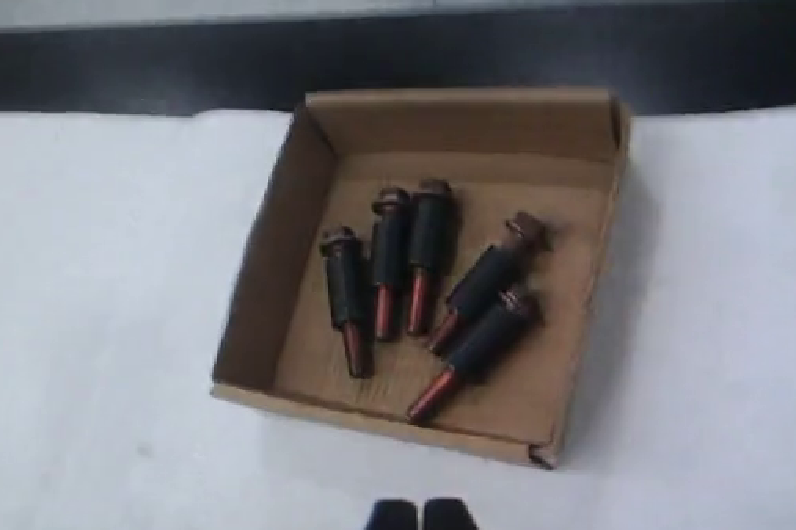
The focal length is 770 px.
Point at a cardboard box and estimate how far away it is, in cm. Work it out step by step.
Position in the image: (540, 152)
Endpoints: (384, 433), (457, 90)
Size in pixels = √((457 - 384)² + (433 - 90)²) = 351 px
Real size ≈ 15.5 cm
Distance = focal length · real size / size in pixels = 770 · 15.5 / 351 = 34.0 cm
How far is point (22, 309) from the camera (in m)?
0.46
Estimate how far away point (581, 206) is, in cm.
34.4
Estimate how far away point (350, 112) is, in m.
0.37
